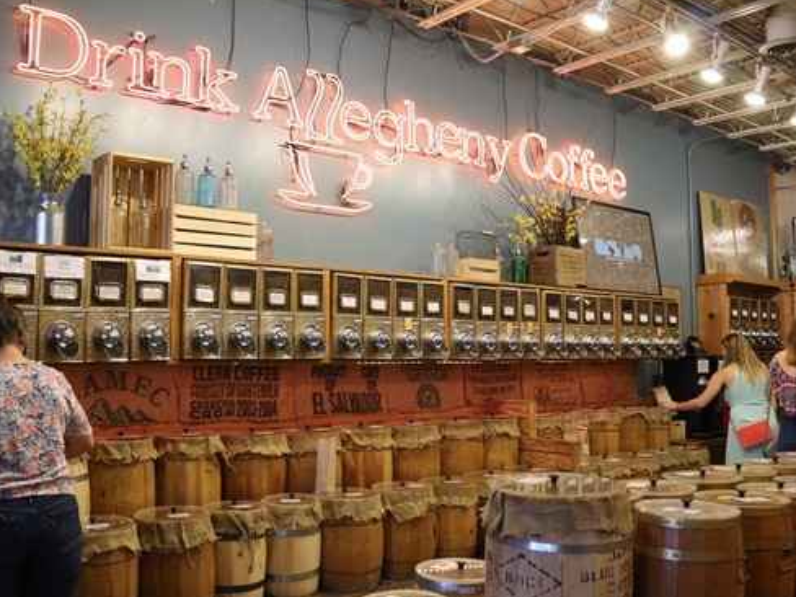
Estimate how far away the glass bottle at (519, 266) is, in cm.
620.7
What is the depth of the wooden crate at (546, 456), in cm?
507.8
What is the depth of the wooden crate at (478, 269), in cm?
569.9
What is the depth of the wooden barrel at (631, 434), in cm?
626.0
